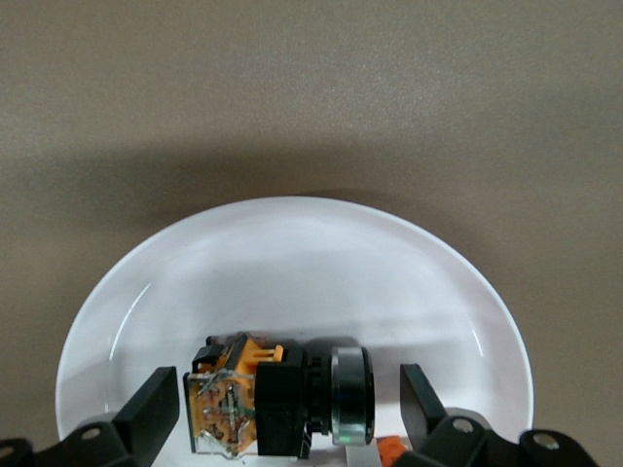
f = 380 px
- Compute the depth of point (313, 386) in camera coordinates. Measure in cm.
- 13.5 cm
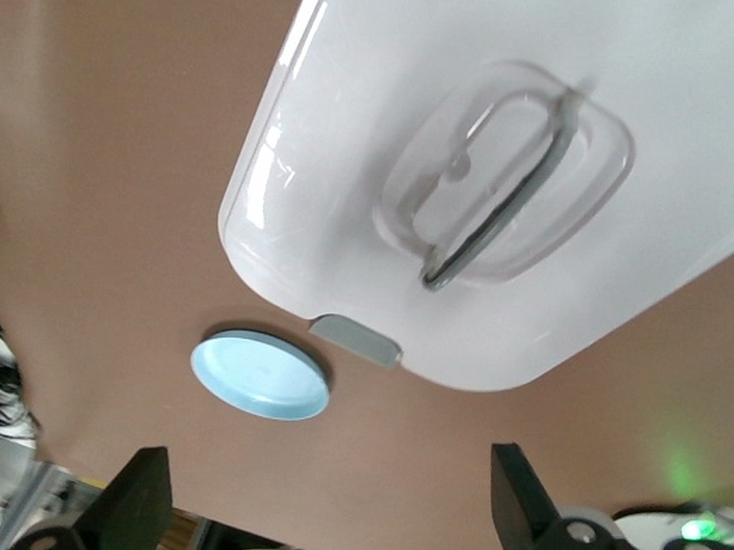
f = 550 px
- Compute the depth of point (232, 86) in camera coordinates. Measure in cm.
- 42.8 cm
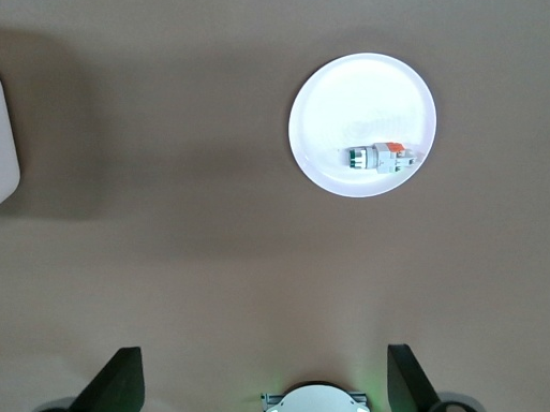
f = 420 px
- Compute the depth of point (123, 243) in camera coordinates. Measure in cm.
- 62.3 cm
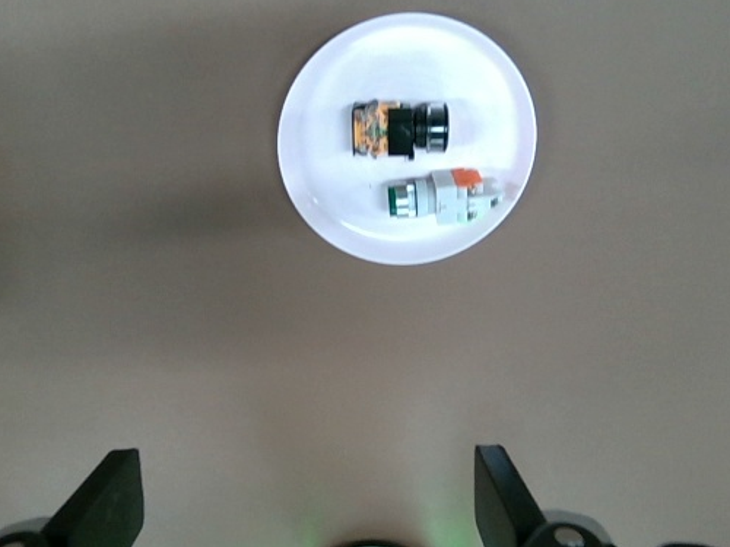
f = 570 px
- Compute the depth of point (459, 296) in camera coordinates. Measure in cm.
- 48.8 cm
